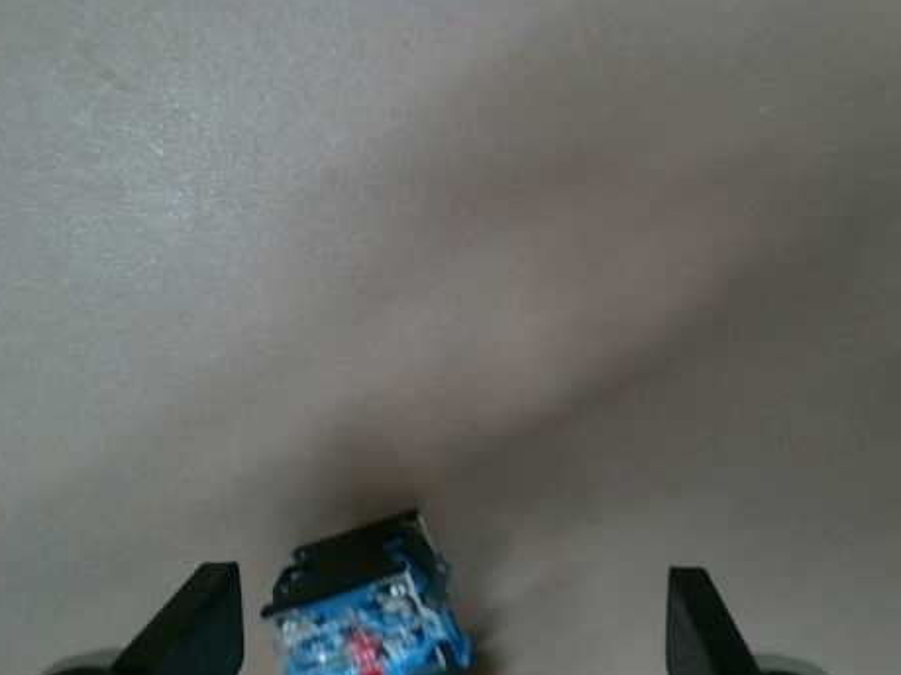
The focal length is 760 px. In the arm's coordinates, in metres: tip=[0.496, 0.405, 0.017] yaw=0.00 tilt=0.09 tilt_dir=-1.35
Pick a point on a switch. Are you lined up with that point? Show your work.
Switch: at (362, 652)
Spot straight below the gripper: (466, 539)
Offset right in the image ≈ -0.021 m
Offset up in the image ≈ -0.008 m
Image right, in the arm's axes = (cos(yaw), sin(yaw)) = (cos(0.00), sin(0.00)) = (1.000, 0.000)
Image up, in the arm's axes = (-sin(yaw), cos(yaw)) = (0.000, 1.000)
Move = offset right · image right + offset up · image up = -0.021 · (1.000, 0.000) + (-0.008) · (0.000, 1.000) = (-0.021, -0.008) m
Target = tip + move = (0.496, 0.405) + (-0.021, -0.008) = (0.475, 0.397) m
Distance to move = √((-0.021)² + (-0.008)²) = 0.022 m
Lined up (within 0.02 m)? 0.022 ≥ 0.02, so no
